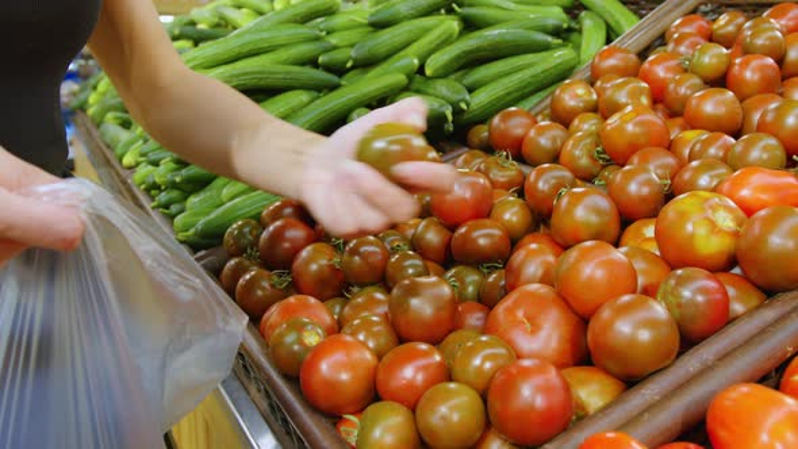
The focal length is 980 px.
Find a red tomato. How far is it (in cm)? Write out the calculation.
Location: (538, 326)
Edges: (497, 304), (586, 350)
Size in pixels = √((586 - 497)² + (350 - 304)²) = 100 px
Actual size ≈ 7.0 cm
Distance = focal length × actual size / size in pixels = 980 × 7.0 / 100 = 68.6 cm
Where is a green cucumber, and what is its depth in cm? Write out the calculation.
Location: (487, 49)
Edges: (425, 64), (560, 39)
Size in pixels = √((560 - 425)² + (64 - 39)²) = 137 px
Actual size ≈ 16.1 cm
Distance = focal length × actual size / size in pixels = 980 × 16.1 / 137 = 115.2 cm
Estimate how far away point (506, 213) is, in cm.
82.4
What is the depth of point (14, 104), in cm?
64.9
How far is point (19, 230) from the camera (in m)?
0.504
